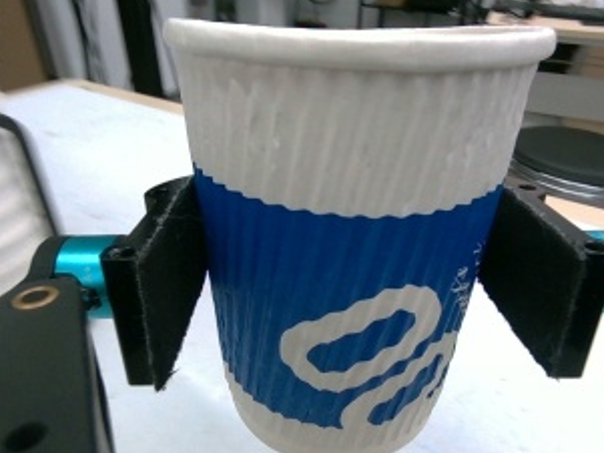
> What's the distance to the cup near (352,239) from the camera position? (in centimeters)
7.3 cm or so.
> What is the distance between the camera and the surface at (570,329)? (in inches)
It's 2.9 in away.
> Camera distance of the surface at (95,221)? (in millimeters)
It's about 346 mm away.
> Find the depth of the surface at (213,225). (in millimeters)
Estimated at 87 mm.
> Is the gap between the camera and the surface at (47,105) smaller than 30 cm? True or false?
false
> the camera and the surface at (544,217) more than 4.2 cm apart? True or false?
true
